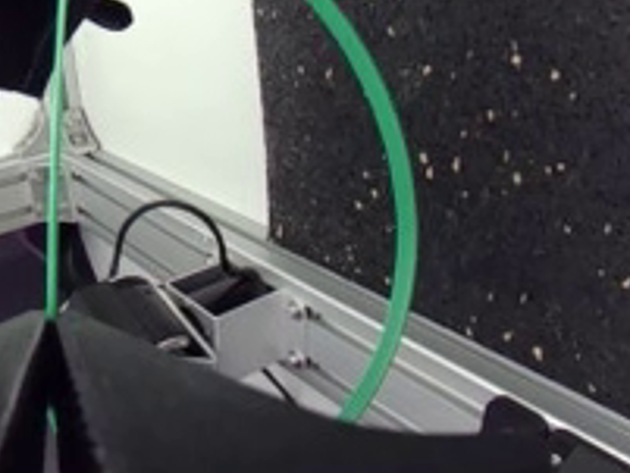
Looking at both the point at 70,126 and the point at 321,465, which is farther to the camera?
the point at 70,126

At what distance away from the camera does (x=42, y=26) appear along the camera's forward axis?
145 mm

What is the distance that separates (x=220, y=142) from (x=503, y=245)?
271 millimetres

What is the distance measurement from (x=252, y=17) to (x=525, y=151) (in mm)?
215

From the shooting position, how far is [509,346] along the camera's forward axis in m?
0.381

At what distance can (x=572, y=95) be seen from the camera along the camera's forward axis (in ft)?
1.005

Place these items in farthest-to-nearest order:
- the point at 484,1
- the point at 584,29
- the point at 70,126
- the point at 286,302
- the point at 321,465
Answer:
the point at 70,126
the point at 286,302
the point at 484,1
the point at 584,29
the point at 321,465

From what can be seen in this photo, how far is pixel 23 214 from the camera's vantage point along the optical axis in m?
0.747

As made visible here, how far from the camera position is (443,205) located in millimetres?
390

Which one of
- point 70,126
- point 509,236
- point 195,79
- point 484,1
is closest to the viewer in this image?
point 484,1

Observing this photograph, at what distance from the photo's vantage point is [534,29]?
0.309m

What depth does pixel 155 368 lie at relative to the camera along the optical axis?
7.8 cm

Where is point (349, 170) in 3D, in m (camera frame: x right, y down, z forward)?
(0.022, -0.039, 0.440)

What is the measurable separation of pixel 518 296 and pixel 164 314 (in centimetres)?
22.4

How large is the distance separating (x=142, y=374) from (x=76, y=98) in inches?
29.04

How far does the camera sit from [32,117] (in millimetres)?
758

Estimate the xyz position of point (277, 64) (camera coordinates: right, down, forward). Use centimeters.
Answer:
(-2.2, -11.1, 45.7)

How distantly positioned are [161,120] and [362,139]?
0.863ft

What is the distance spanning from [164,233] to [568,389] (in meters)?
0.382

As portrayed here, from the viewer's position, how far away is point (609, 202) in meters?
0.309

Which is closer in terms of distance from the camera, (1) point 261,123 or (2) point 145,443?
(2) point 145,443

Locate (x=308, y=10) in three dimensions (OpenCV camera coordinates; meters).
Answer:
(0.000, -0.133, 0.415)

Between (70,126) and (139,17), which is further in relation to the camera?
(70,126)
